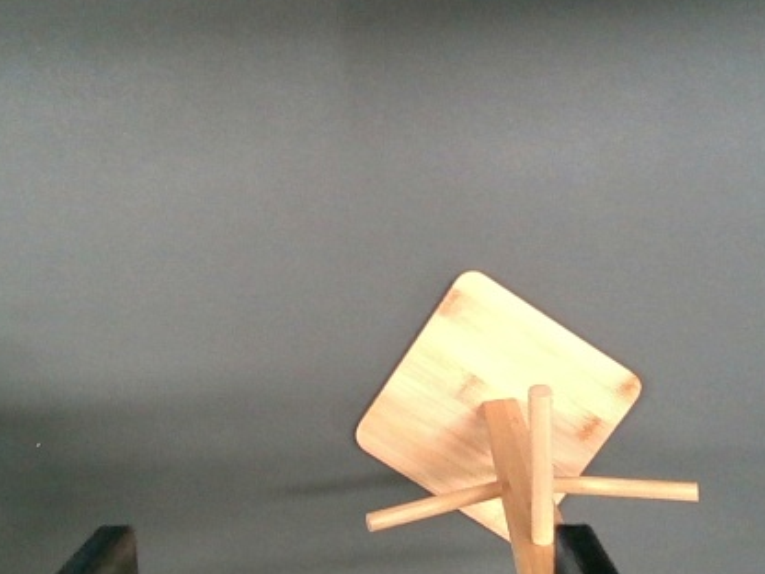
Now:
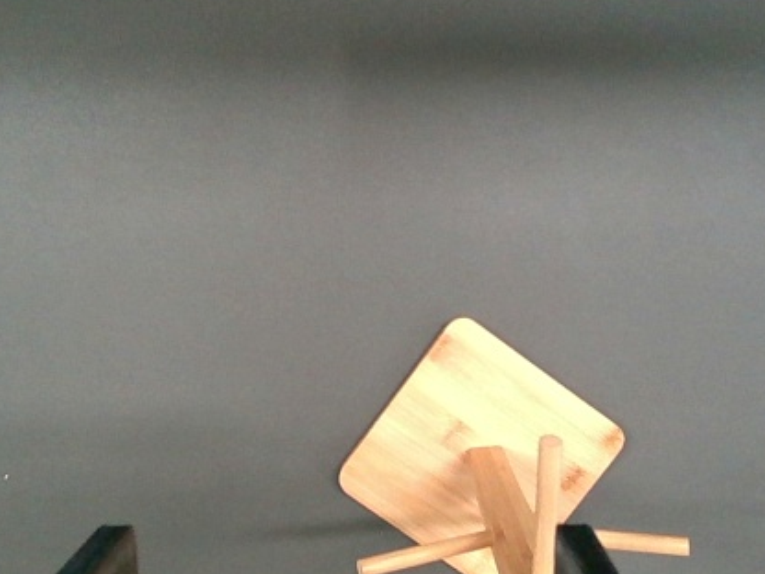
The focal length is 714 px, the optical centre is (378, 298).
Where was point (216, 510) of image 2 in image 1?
[238, 470]
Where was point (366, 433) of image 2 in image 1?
[381, 390]
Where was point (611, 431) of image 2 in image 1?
[627, 379]
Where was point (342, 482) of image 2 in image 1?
[359, 439]
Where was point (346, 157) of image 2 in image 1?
[346, 114]
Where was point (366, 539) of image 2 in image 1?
[384, 493]
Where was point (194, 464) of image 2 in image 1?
[214, 426]
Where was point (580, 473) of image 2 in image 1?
[596, 422]
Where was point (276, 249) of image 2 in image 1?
[282, 211]
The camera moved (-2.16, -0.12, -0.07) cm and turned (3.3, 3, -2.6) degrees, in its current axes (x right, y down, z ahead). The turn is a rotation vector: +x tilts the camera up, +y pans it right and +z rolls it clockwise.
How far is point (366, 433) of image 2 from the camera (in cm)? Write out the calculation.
Match in image 1: (381, 390)
Lens distortion: small
Corrected for the turn = (381, 390) rotated by (-3.3, -3, 2.6) degrees = (338, 431)
Parallax in x = 338 - 366 = -28 px
Pixels from centre = 338 - 378 = -40 px
Depth = (focal length * move right - pixels from centre * move ahead) / parallax = (714 * (-2.16) - (-40) * (-0.07)) / (-28) = (-1542.24 - 2.8) / (-28) = -1545.04 / (-28) = 55.2 cm
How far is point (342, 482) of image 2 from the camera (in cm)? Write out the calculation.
Match in image 1: (359, 439)
Lens distortion: small
Corrected for the turn = (359, 439) rotated by (-3.3, -3, 2.6) degrees = (314, 481)
Parallax in x = 314 - 342 = -28 px
Pixels from centre = 314 - 378 = -64 px
Depth = (focal length * move right - pixels from centre * move ahead) / parallax = (714 * (-2.16) - (-64) * (-0.07)) / (-28) = (-1542.24 - 4.48) / (-28) = -1546.72 / (-28) = 55.2 cm
